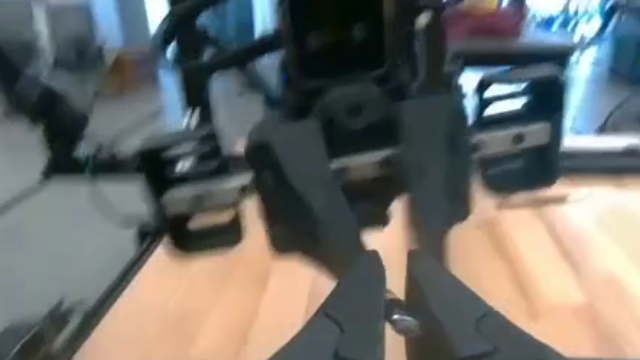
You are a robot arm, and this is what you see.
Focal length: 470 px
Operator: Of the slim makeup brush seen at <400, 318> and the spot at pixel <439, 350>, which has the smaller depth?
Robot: I'd say the spot at pixel <439, 350>.
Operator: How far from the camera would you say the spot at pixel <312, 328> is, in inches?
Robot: 2.6 inches, roughly.
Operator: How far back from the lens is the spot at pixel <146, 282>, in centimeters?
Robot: Somewhere near 51.2 centimeters.
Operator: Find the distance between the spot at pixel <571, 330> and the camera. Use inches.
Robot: I'd estimate 15.8 inches.
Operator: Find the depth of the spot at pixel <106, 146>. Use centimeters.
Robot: Estimated at 83.0 centimeters.
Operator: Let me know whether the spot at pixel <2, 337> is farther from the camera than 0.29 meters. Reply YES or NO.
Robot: YES
